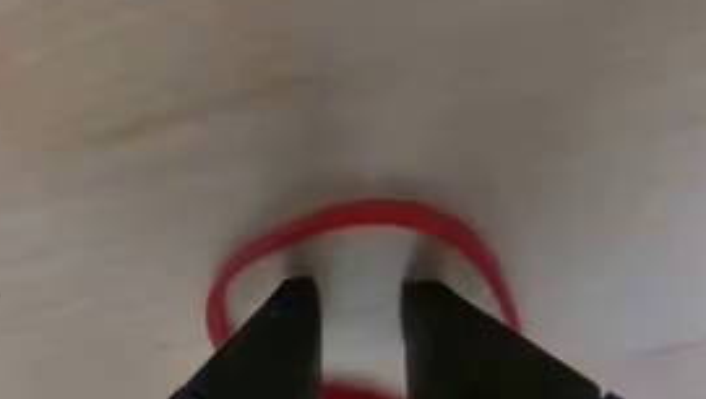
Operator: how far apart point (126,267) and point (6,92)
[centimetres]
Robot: ~2.5 cm
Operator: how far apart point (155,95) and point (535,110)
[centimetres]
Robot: ~3.9 cm
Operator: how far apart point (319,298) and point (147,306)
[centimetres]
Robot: ~2.1 cm
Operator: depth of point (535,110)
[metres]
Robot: ~0.087 m
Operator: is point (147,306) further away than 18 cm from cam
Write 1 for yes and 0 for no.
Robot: 0
